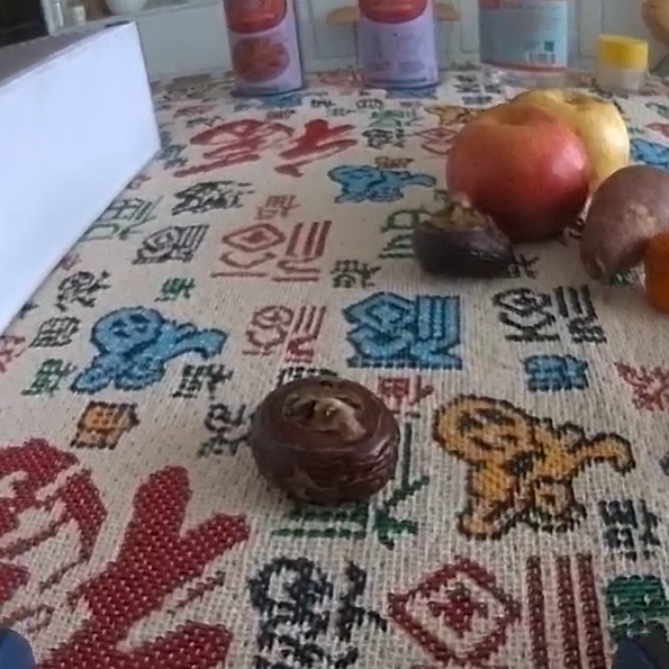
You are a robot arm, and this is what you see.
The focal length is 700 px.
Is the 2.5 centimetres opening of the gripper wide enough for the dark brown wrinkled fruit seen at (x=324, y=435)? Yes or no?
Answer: no
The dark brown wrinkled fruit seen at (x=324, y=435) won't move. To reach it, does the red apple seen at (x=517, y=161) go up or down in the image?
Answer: down
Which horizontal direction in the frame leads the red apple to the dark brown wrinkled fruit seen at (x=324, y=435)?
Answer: left
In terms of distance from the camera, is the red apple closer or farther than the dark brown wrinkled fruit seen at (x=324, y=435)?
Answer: farther
